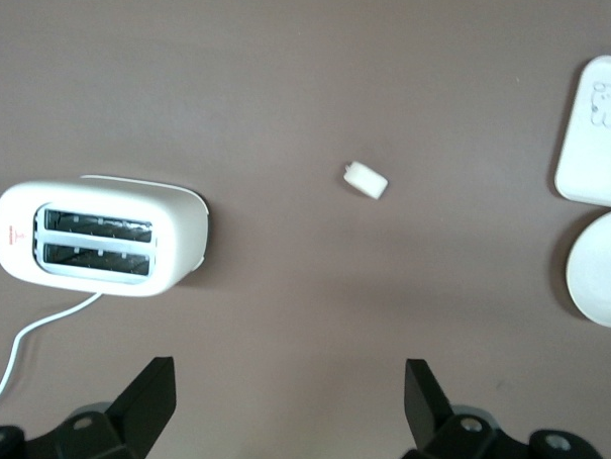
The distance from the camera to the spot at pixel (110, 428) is 4.1 in.
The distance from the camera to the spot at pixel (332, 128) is 24.1 in.
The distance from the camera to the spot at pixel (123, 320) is 25.9 in.
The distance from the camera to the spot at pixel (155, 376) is 5.3 in.
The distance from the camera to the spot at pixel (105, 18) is 23.2 in.
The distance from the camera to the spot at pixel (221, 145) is 24.3 in.
